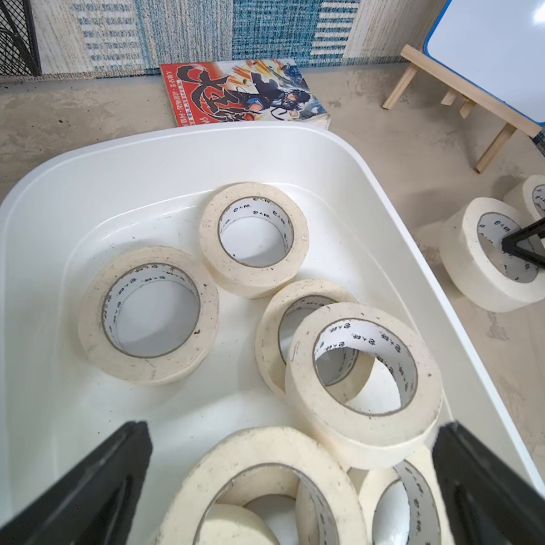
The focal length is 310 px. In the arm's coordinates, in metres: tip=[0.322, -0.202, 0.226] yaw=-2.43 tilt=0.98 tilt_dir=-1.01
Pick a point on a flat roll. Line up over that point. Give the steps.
Flat roll: at (265, 453)
Spot straight below the gripper: (259, 438)
Error right in the picture ≈ 0.003 m
Error up in the picture ≈ -0.007 m
Picture right, in the arm's axes = (cos(yaw), sin(yaw)) = (cos(-2.43), sin(-2.43)) = (-0.757, -0.653)
Picture up, in the arm's axes = (-sin(yaw), cos(yaw)) = (0.653, -0.757)
Move = error right × picture right + error up × picture up = 0.003 × (-0.757, -0.653) + (-0.007) × (0.653, -0.757) = (-0.007, 0.003) m
Goal = tip + move = (0.322, -0.202) + (-0.007, 0.003) = (0.315, -0.199) m
Length of the move = √((-0.007)² + 0.003²) = 0.008 m
Lined up to begin with (within 0.02 m)? 0.008 < 0.02, so yes
